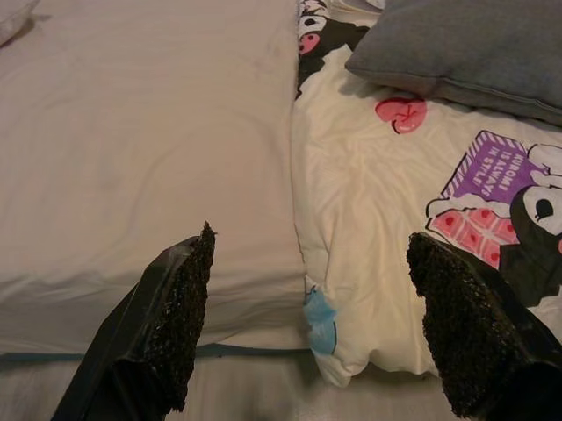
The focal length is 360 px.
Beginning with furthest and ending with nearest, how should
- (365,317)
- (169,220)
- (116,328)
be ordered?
(169,220) → (365,317) → (116,328)

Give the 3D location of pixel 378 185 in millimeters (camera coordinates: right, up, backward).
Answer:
(113, 26, -415)

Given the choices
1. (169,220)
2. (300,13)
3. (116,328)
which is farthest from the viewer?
(300,13)

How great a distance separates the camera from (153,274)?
8.4cm

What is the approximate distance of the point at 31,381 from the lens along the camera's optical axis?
2.482ft

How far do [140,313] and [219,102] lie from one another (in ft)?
1.712

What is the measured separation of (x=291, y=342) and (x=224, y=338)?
0.106 metres

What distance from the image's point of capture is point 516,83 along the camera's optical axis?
41.8 cm

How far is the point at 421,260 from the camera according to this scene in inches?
4.22

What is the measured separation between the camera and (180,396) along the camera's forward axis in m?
0.080

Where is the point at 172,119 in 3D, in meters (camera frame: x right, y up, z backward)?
(-0.164, 0.133, -0.535)

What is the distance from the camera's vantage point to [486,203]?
1.274ft

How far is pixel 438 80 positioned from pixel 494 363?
443 mm

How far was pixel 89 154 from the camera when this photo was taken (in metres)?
0.502

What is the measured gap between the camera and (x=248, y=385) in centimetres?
74.0

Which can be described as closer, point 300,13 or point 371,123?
point 371,123

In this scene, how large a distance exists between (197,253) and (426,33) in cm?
44.2

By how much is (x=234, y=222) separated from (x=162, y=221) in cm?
9.0

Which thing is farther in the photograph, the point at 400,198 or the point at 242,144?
the point at 242,144

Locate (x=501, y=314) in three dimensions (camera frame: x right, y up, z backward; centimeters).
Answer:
(4.5, -2.2, -7.2)

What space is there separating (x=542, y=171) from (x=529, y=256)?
10.9 cm

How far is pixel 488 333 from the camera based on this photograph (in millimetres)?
73

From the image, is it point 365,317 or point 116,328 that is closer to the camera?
point 116,328
